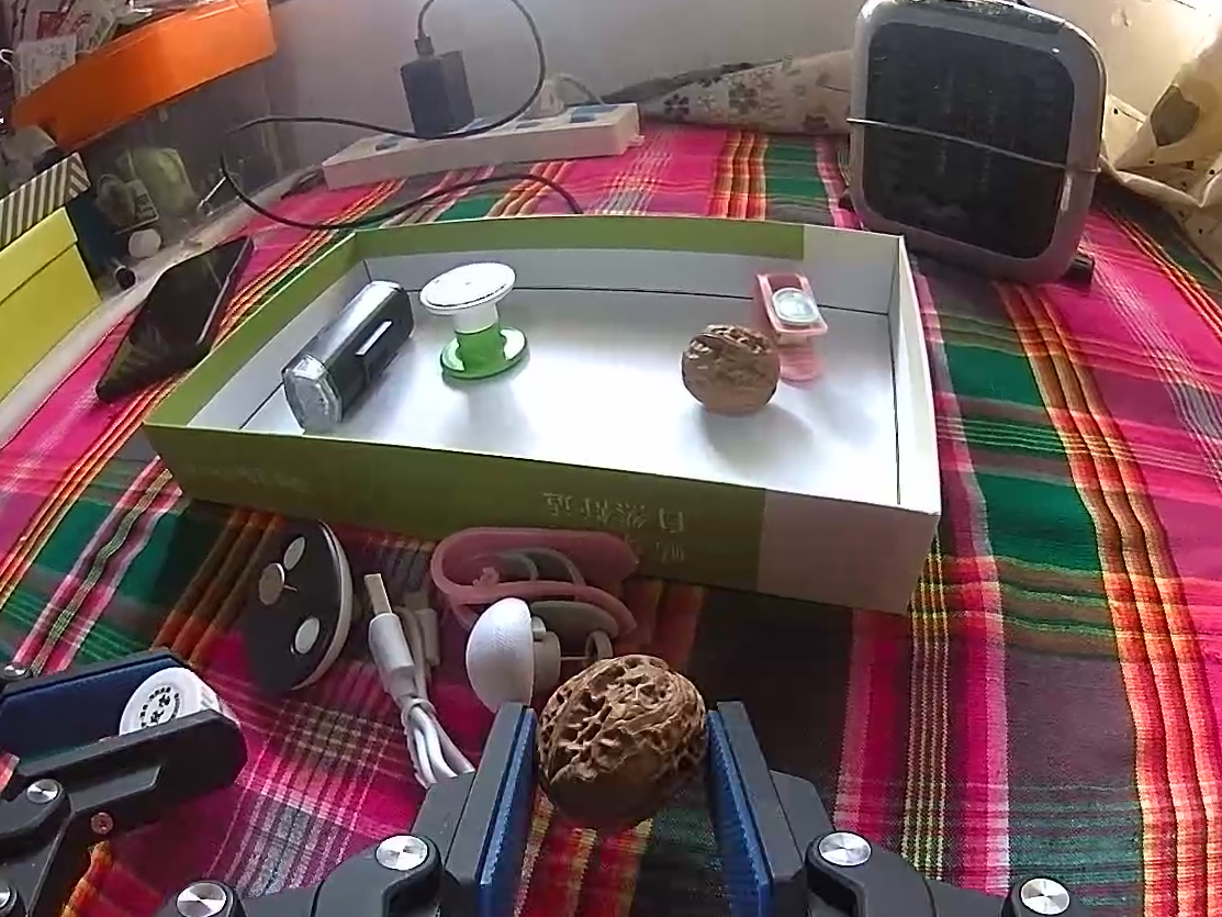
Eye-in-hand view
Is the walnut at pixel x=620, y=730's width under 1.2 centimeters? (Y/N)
N

